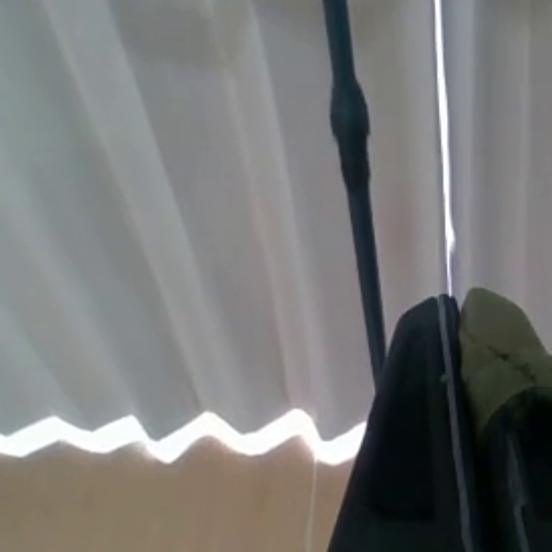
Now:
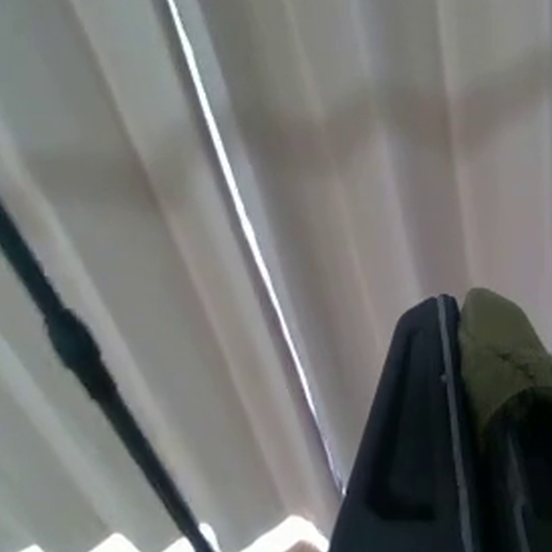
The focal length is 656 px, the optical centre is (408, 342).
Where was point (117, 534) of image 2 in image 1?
[209, 413]
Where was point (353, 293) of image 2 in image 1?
[521, 159]
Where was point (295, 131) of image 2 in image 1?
out of view
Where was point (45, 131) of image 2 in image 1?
out of view
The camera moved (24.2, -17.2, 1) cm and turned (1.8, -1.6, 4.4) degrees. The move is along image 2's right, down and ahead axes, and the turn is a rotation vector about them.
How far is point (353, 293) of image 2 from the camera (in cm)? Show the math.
In image 1: (521, 159)
Lens distortion: small
Without the rotation = (521, 159) rotated by (-1.8, 1.6, -4.4) degrees = (525, 171)
Parallax in x = 525 − 353 = 172 px
Pixels from centre = 525 − 408 = 117 px
Depth = (focal length × move right − pixels from centre × move ahead) / parallax = (656 × 24.2 − 117 × 1) / 172 = (15875.2 − 117) / 172 = 15758.2 / 172 = 91.6 cm
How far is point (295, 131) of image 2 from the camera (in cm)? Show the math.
In image 1: out of view, so can't triangulate
Depth ≈ 74.8 cm
